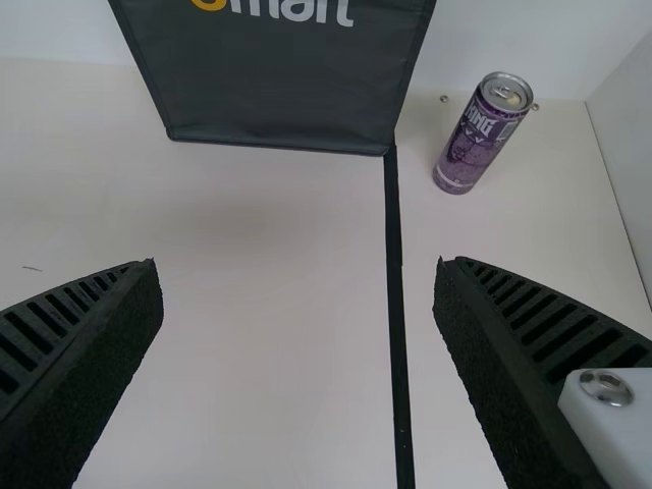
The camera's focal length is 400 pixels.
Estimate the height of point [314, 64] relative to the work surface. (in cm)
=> 13.1 cm
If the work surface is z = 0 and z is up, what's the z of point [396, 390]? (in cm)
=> 0.0 cm
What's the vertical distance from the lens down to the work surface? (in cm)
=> 43.3 cm
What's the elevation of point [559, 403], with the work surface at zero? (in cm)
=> 36.7 cm
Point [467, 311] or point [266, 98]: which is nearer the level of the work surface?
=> point [266, 98]
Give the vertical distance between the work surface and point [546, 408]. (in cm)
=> 36.7 cm
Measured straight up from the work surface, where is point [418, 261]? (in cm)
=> 0.0 cm
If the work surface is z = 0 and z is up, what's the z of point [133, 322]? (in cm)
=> 33.5 cm
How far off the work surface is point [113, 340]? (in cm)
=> 34.3 cm
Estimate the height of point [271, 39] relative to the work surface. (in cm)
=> 15.7 cm
